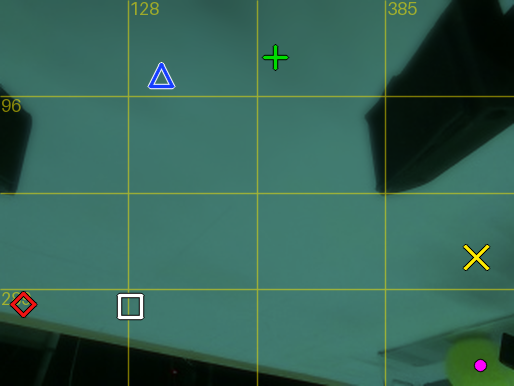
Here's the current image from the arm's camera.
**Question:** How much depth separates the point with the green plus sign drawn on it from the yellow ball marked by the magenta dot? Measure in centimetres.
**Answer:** 22.3cm.

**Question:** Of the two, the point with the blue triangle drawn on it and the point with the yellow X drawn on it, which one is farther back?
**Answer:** The point with the yellow X drawn on it.

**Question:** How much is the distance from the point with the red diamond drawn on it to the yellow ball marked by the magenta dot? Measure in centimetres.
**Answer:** 46.3cm.

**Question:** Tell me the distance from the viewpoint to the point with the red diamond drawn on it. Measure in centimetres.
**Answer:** 32.8cm.

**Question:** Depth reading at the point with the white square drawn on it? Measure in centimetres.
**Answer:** 33.4cm.

